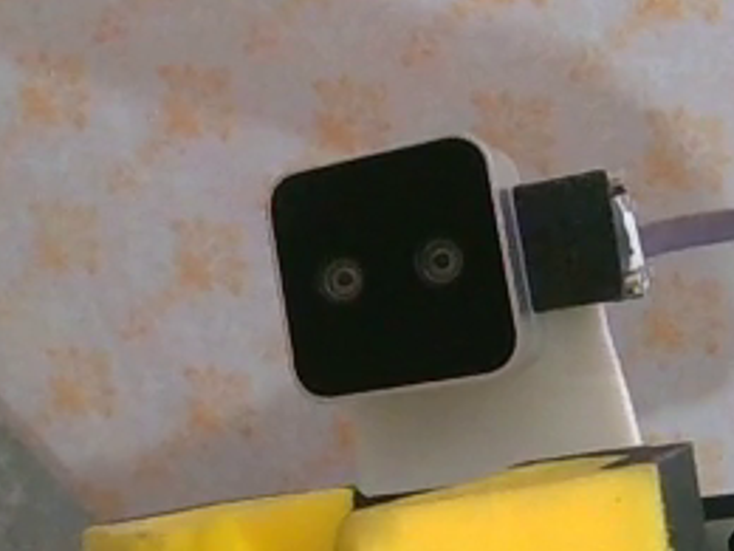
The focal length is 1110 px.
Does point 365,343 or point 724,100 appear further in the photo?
point 724,100

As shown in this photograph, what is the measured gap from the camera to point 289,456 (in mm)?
703

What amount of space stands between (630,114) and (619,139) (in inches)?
0.60

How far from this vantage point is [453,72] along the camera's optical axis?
637 mm

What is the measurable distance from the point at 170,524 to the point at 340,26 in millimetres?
550

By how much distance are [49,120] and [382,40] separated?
215mm

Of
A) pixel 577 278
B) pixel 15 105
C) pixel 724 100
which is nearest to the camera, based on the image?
pixel 577 278

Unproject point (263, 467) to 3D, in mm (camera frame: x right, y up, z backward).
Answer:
(-66, -122, -707)

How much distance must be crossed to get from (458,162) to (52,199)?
55.0cm

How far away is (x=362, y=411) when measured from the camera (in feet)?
0.68

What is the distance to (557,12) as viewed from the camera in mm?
621

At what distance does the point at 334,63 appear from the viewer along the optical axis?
647 mm

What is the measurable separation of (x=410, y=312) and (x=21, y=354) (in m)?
0.58

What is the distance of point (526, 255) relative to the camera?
0.637 feet

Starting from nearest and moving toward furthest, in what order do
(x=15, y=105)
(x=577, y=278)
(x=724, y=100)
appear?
(x=577, y=278) → (x=724, y=100) → (x=15, y=105)

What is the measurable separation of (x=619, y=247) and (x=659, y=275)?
467mm

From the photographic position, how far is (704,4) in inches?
23.95

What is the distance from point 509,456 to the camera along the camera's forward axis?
19.9 centimetres

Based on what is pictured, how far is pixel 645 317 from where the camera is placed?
25.56 inches

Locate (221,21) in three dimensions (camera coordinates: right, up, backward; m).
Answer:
(-0.087, 0.150, -0.652)

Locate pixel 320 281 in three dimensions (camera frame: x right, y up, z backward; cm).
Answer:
(-0.8, -0.1, -19.5)

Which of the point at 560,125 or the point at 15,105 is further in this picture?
the point at 15,105
